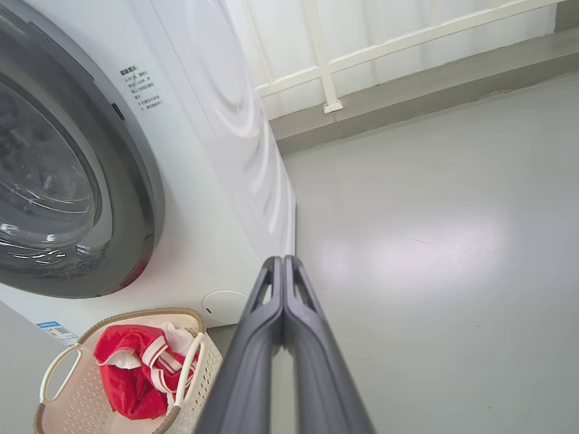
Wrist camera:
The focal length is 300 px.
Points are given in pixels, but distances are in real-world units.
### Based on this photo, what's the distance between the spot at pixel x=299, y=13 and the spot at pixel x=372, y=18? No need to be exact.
Straight line: 27 cm.

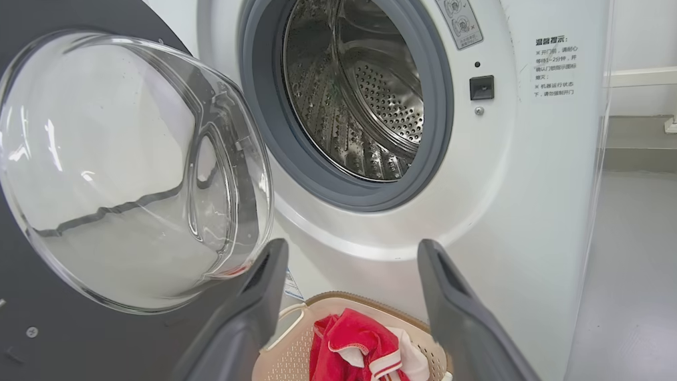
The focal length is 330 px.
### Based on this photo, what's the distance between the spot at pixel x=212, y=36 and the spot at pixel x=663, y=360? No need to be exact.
Straight line: 86 cm.

